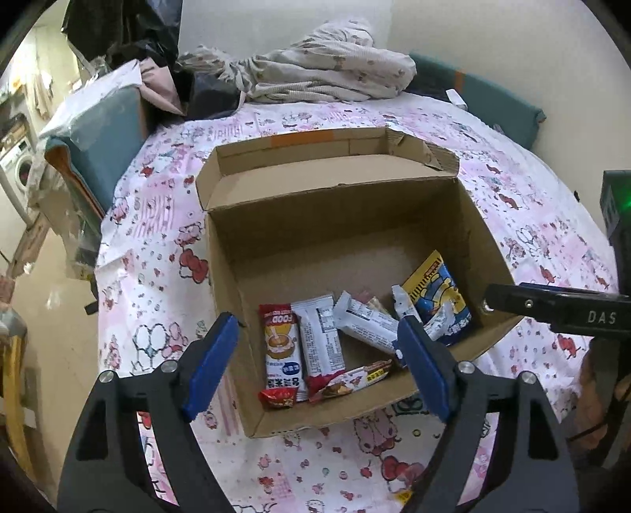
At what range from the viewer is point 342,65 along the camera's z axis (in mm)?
729

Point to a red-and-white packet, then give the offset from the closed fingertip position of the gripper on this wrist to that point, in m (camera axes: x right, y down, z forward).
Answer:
(281, 347), offset (-0.035, 0.060, 0.098)

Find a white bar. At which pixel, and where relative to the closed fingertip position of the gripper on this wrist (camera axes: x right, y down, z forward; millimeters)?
(322, 336), offset (5, 46, 96)

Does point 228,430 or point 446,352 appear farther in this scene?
point 228,430

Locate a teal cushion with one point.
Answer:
(99, 138)

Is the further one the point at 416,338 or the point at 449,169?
the point at 449,169

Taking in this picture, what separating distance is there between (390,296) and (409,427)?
0.159 metres

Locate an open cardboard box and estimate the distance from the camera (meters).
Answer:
(276, 253), 0.289 meters

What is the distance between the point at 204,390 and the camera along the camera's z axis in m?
0.071

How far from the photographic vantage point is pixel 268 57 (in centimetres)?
81.4

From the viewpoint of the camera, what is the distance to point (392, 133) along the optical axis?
1.189ft

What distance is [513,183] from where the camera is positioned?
1.602ft

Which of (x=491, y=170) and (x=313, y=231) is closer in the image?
(x=313, y=231)

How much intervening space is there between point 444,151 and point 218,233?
29.0cm

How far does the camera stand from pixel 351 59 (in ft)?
2.306

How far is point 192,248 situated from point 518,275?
52.2 cm

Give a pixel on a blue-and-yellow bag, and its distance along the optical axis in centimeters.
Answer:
(438, 296), 25.0 centimeters

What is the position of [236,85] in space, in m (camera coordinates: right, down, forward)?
(-0.347, -0.716, 0.820)

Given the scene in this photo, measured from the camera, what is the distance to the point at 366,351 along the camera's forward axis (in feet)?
0.797

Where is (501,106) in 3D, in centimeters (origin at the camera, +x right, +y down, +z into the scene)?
(83.5, -66.2, 70.3)

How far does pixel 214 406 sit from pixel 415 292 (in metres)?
0.255

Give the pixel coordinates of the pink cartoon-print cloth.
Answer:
(158,237)

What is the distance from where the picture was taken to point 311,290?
276 mm
